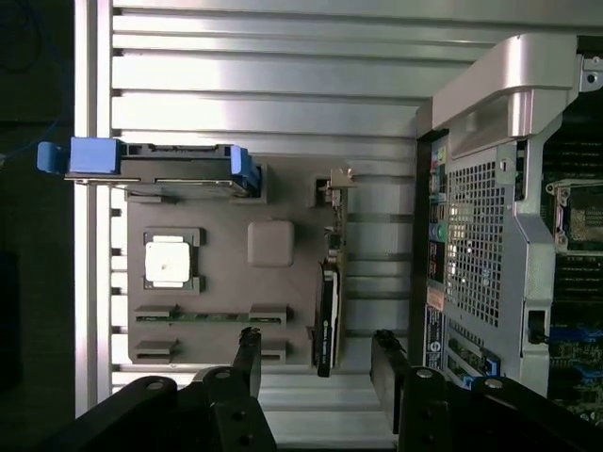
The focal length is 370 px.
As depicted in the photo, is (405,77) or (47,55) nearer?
(405,77)

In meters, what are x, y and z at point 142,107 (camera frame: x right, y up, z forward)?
(-0.158, 0.123, 0.370)

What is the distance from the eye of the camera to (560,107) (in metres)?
0.211

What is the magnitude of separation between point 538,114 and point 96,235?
387 millimetres

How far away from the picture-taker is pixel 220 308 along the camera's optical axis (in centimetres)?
37.1

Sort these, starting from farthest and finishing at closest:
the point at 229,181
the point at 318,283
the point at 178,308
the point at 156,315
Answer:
the point at 178,308
the point at 156,315
the point at 318,283
the point at 229,181

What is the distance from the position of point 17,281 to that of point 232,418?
1.442m

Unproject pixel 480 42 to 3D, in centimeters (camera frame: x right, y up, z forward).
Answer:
(18.1, 19.0, 37.1)

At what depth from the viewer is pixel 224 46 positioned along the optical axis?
1.209ft

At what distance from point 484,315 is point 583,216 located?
0.198 m

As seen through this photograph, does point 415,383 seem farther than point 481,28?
No

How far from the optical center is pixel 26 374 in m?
1.207

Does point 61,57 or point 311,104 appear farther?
point 61,57

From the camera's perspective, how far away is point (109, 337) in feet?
1.233

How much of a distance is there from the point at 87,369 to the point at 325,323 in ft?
0.846

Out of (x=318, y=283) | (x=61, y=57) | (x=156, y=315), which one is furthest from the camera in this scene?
(x=61, y=57)

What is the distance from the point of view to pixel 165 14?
1.207 feet

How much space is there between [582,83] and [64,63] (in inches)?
55.41

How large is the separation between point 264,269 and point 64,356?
1176mm

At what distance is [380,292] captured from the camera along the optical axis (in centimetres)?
38.0

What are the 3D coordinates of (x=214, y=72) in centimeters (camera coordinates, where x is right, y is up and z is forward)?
(-8.6, 15.7, 36.9)

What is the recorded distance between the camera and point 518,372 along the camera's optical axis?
0.216 m

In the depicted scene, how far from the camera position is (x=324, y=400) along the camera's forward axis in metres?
0.383
